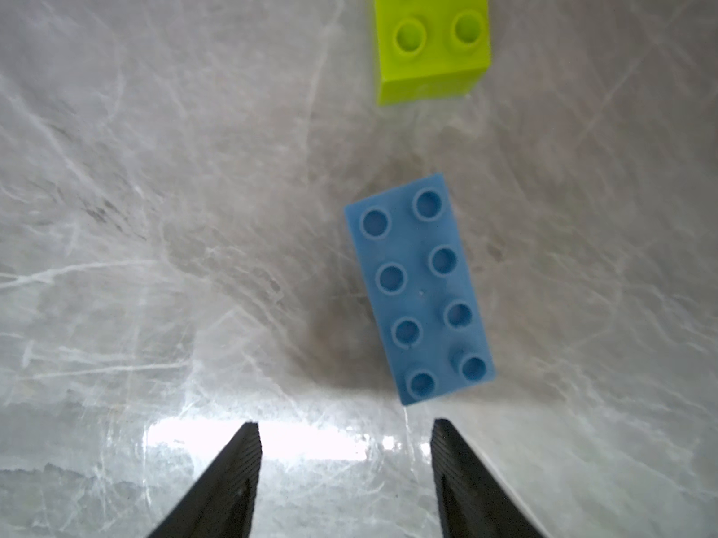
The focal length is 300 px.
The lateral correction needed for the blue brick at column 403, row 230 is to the right.
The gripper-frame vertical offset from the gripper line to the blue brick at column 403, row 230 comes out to six centimetres up.
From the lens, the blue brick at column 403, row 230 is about nine centimetres away.
